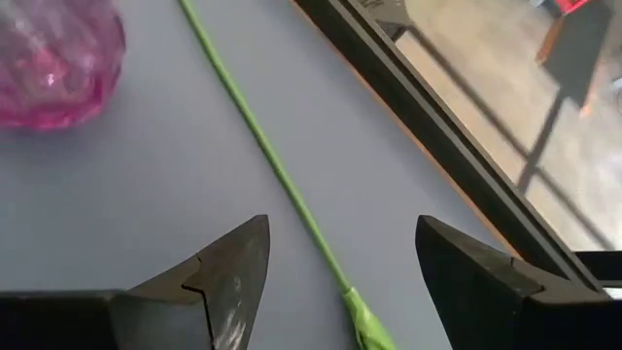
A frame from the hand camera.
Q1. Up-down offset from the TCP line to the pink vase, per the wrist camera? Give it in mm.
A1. Up 63 millimetres.

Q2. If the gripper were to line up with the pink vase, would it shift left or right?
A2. Left.

